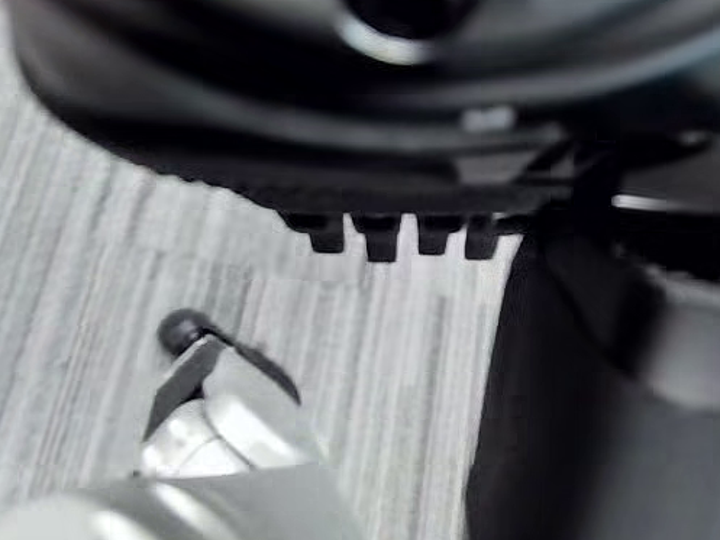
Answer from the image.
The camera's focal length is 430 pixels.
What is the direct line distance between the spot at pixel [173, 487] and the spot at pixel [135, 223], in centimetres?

48.5 centimetres

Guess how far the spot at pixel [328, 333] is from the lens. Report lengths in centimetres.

58.2 centimetres

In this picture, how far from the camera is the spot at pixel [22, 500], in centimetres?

48.7 centimetres

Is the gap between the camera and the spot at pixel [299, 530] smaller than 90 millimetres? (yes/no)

no

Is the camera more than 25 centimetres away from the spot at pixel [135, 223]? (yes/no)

yes

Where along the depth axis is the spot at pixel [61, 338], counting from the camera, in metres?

0.514 metres

